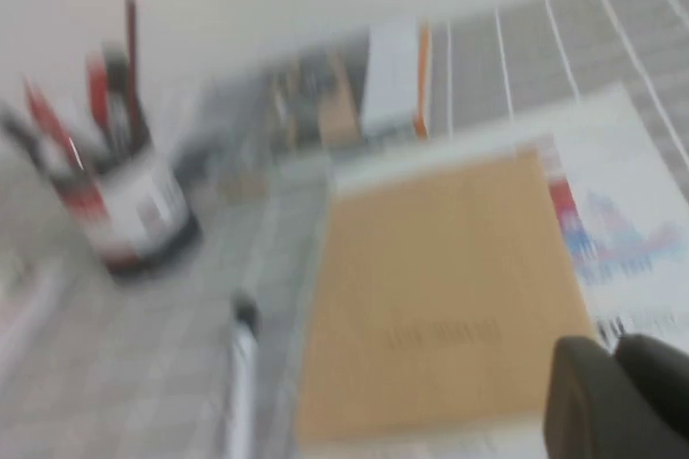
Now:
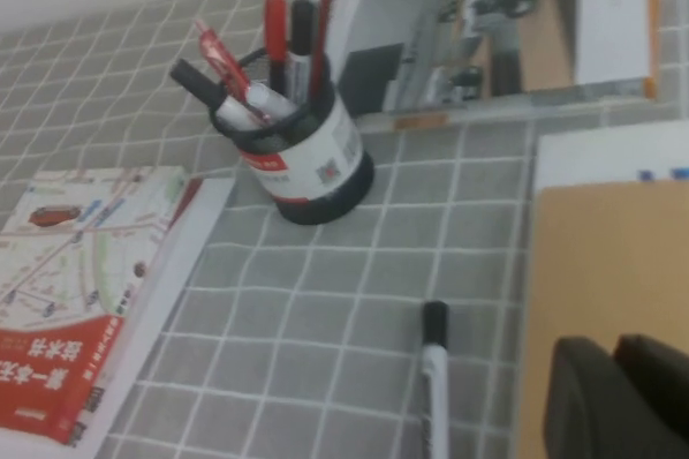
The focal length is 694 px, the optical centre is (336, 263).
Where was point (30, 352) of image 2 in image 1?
out of view
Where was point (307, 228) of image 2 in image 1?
[134, 285]
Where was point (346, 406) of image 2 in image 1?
[156, 403]
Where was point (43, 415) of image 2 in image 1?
out of view
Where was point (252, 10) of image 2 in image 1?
hidden
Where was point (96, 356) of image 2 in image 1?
out of view
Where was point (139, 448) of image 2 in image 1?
out of view
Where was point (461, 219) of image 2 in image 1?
[273, 249]
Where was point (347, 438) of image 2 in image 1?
[154, 427]
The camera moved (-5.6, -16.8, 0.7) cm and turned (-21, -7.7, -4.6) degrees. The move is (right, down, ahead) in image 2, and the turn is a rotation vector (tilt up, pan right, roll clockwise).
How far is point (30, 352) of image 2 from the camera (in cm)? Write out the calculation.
In image 1: out of view, so can't triangulate
Depth by eye: about 54.2 cm
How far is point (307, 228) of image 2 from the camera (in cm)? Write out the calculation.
In image 1: (134, 285)
Lens distortion: small
With the camera's turn undone = (134, 285) rotated by (21, 7.7, 4.6) degrees = (233, 11)
Parallax in y = 11 - 228 = -217 px
Pixels from centre = 11 - 263 = -252 px
Depth = (focal length * move down - pixels from centre * move ahead) / parallax = (694 * (-16.8) - (-252) * 0.7) / (-217) = (-11659.2 - (-176.4)) / (-217) = -11482.8 / (-217) = 52.9 cm
